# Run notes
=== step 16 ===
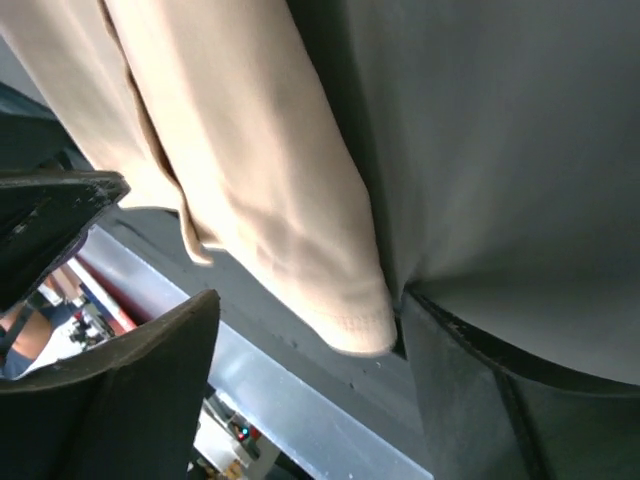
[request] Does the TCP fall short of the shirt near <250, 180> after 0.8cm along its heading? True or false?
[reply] True
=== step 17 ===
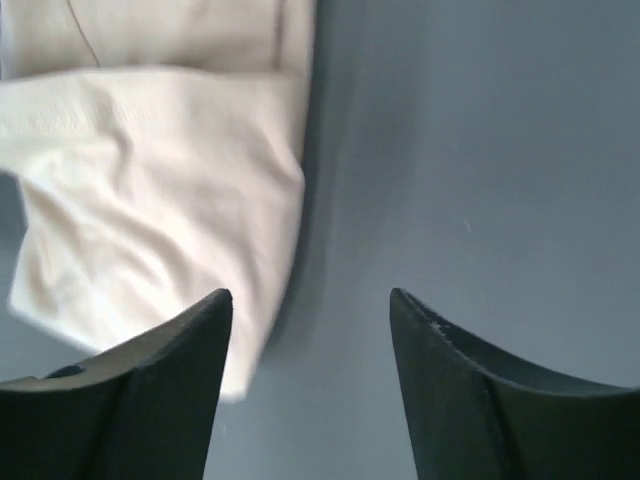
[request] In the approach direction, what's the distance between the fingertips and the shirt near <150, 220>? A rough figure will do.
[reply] 7cm
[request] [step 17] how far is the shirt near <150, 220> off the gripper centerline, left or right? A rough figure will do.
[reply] Left: 9cm
